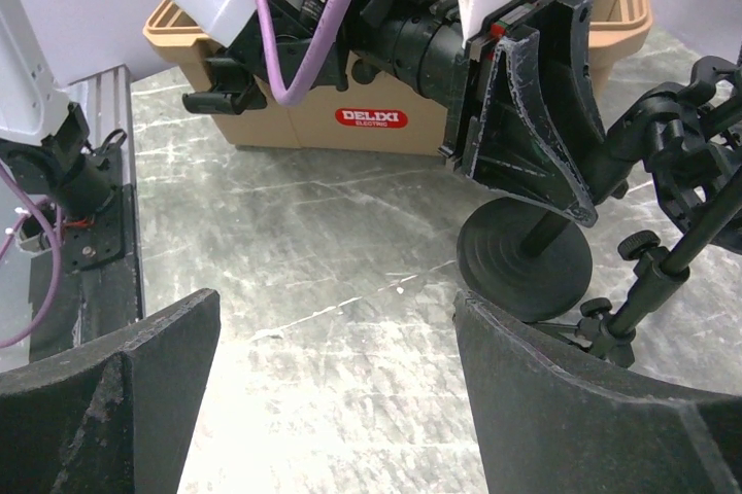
Question: How much farther forward along the gripper's pointing direction is the shock-mount stand at <709, 167> than the fingertips in cm?
Answer: 7.6

Question: Where does the shock-mount stand at <709, 167> sit, left or right, with respect to the gripper?
Answer: right

